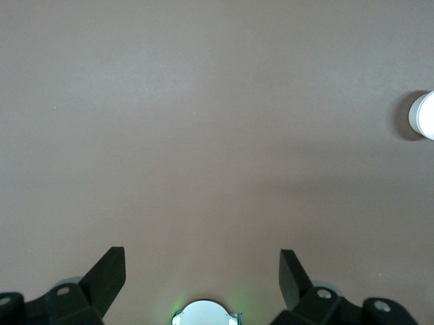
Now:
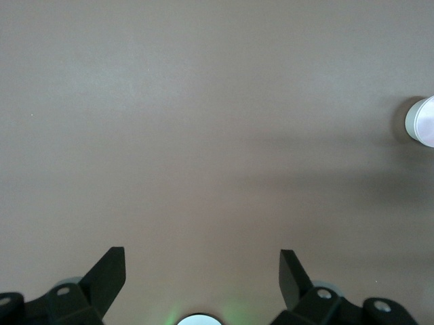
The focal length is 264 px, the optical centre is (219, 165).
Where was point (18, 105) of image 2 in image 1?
[42, 98]
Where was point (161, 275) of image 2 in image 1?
[168, 261]
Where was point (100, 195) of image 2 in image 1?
[113, 183]
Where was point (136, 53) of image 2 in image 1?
[149, 50]
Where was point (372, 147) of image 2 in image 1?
[376, 141]
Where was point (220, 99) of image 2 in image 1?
[226, 94]
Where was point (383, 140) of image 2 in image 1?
[387, 134]
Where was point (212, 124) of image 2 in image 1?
[219, 117]
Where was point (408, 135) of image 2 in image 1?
[412, 128]
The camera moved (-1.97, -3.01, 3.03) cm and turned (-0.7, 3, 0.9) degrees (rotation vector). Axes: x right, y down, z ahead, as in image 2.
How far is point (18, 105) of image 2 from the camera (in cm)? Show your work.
Match in image 1: (42, 98)
Lens distortion: small
Corrected for the turn = (42, 98) rotated by (0.7, -3, -0.9) degrees = (19, 95)
Shift in y = 95 − 105 = -10 px
Pixels from centre = 95 − 165 = -70 px
Depth = (focal length × move down − pixels from centre × move ahead) / shift = (264 × (-3.01) − (-70) × 3.03) / (-10) = (-794.64 − (-212.1)) / (-10) = -582.54 / (-10) = 58.3 cm
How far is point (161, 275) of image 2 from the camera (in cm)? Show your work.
Match in image 1: (168, 261)
Lens distortion: small
Corrected for the turn = (168, 261) rotated by (0.7, -3, -0.9) degrees = (155, 259)
Shift in y = 259 − 275 = -16 px
Pixels from centre = 259 − 165 = 94 px
Depth = (focal length × move down − pixels from centre × move ahead) / shift = (264 × (-3.01) − 94 × 3.03) / (-16) = (-794.64 − 284.82) / (-16) = -1079.46 / (-16) = 67.5 cm
